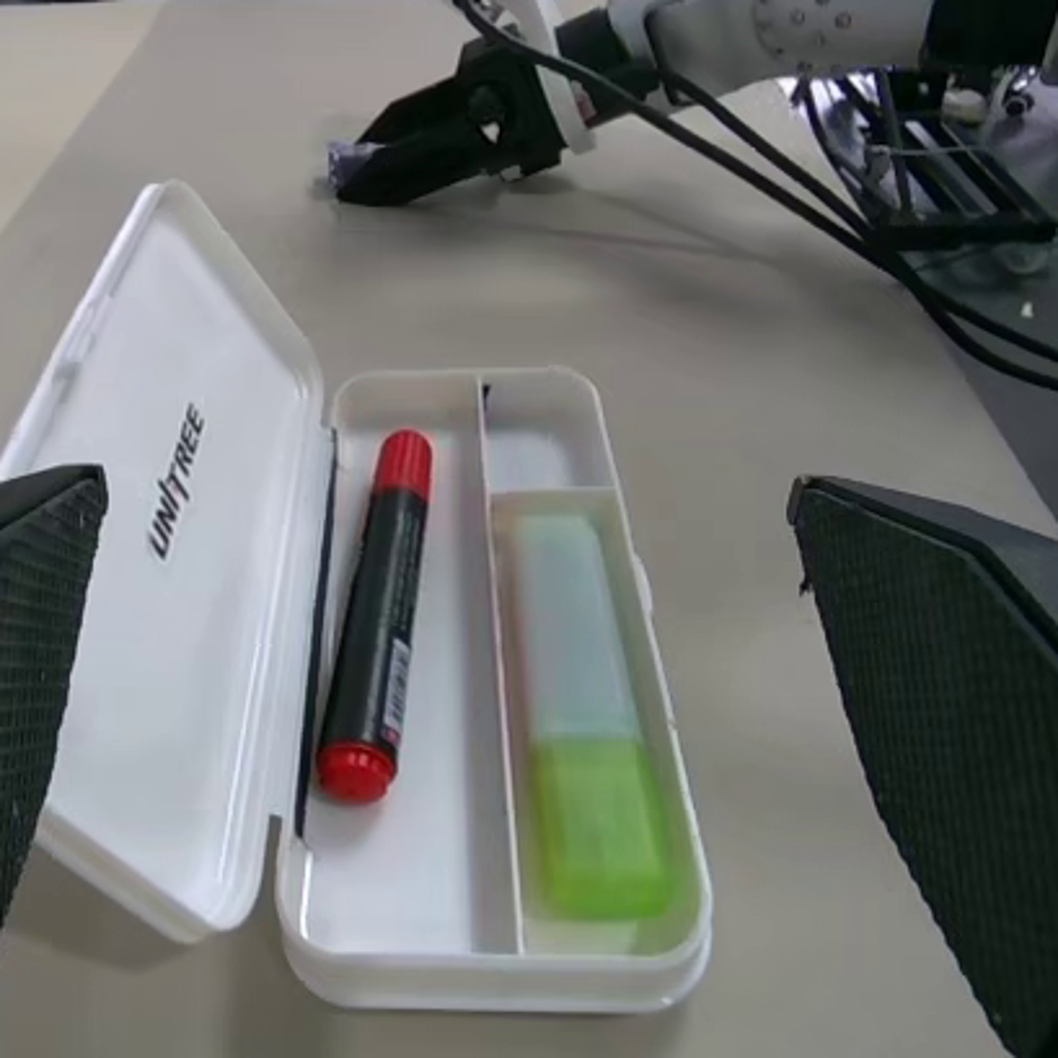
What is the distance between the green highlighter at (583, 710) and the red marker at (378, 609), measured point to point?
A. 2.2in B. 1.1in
A. 2.2in
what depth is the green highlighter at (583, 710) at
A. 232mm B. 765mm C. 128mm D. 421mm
A. 232mm
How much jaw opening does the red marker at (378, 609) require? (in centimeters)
1.6cm
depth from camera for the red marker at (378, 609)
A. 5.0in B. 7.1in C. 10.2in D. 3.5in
C. 10.2in
